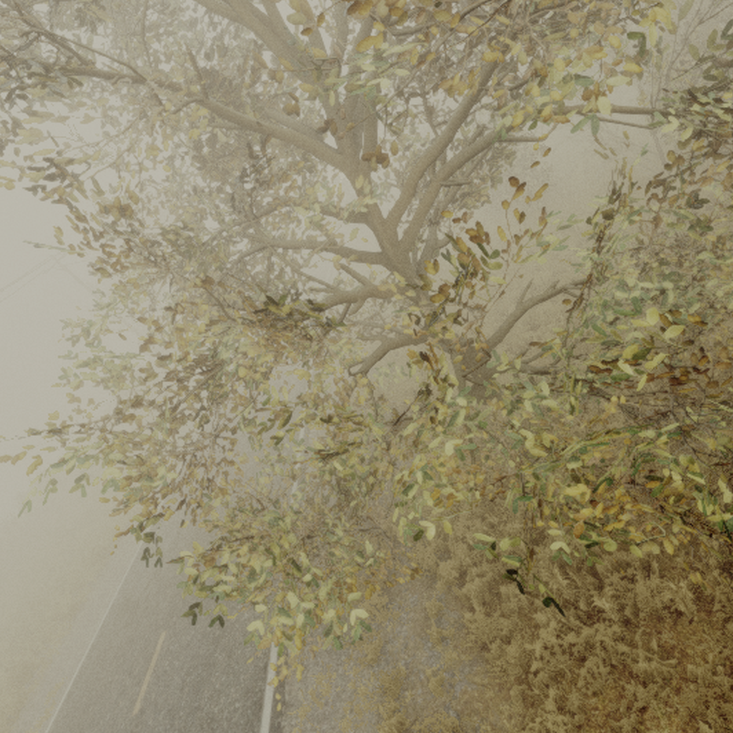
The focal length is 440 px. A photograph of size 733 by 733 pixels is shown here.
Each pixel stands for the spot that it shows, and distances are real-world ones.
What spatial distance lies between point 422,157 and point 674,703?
7067 mm

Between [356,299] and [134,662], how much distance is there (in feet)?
35.2

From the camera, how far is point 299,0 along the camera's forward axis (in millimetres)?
4119

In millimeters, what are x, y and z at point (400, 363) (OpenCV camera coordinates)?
(1095, -134, 14207)

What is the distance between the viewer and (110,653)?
38.4 ft

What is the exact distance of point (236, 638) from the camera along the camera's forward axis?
9351 millimetres

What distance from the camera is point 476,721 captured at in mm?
5900

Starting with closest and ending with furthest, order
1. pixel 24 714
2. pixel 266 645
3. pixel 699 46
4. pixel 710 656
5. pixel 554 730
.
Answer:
pixel 266 645 < pixel 710 656 < pixel 554 730 < pixel 699 46 < pixel 24 714

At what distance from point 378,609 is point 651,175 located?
1557 centimetres

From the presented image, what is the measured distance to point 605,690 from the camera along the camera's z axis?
215 inches

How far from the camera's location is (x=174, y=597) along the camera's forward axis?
11.8 meters

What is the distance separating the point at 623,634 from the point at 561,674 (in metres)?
0.96

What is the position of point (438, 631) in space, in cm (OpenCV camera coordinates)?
(114, 414, 697)

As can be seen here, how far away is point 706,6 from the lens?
10301 mm

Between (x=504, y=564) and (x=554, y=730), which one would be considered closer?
(x=554, y=730)

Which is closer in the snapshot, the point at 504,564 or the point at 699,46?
the point at 504,564

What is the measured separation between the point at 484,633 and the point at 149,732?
7.10 meters

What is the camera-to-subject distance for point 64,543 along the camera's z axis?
2088 centimetres

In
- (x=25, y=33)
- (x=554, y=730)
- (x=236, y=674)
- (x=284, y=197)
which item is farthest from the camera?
(x=236, y=674)

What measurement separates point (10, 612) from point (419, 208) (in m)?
23.3

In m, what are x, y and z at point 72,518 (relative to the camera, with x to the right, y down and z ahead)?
(-15.62, 8.05, 23.62)
